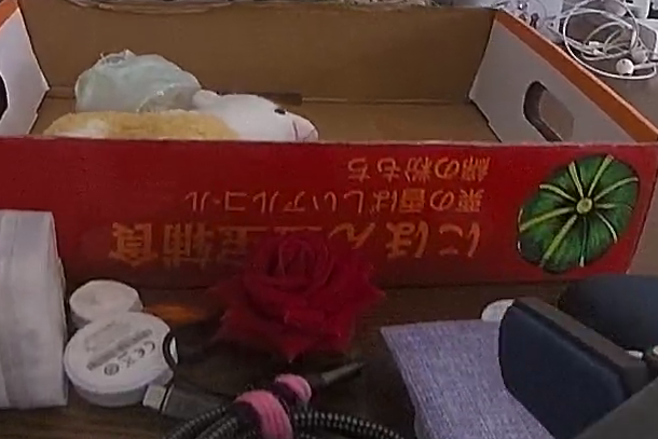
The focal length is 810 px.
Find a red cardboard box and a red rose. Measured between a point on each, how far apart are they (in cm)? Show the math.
Red cardboard box: pixel (467, 153), depth ≈ 31.1 cm
Red rose: pixel (300, 295), depth ≈ 27.3 cm
Offset across the image ≈ 8.3 cm
Depth offset = 31.1 - 27.3 = 3.8 cm
Straight-line distance = √(offset across the image² + depth offset²) = √(8.3² + 3.8²) = 9.1 cm
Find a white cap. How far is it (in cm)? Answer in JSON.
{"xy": [114, 358], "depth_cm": 27.0}
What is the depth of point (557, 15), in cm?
70.5
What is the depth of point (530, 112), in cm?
46.1
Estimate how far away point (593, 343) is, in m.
0.107
